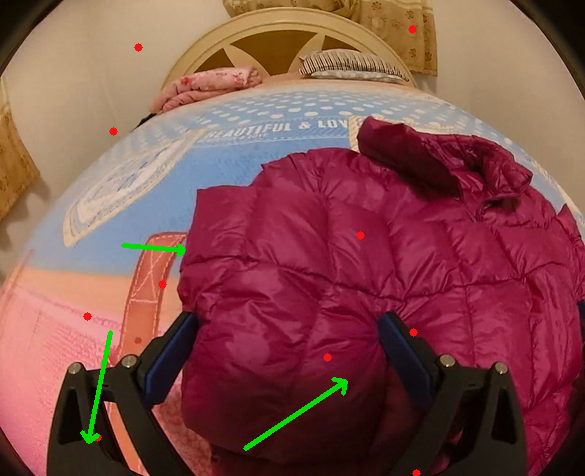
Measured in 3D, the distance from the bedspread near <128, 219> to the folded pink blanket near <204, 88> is 939 mm.
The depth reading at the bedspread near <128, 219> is 226 mm.
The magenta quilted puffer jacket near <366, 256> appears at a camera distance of 125 mm.
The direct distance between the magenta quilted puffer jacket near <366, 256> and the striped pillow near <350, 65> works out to 1285 mm.
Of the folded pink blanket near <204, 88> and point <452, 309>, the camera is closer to point <452, 309>.
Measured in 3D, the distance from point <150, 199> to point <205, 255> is 190 mm.
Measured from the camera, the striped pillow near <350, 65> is 875 mm away.
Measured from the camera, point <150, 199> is 246 mm away.
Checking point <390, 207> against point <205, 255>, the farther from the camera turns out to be point <390, 207>.
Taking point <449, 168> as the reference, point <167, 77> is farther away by 932 mm.
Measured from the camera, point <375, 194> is 165 mm away.
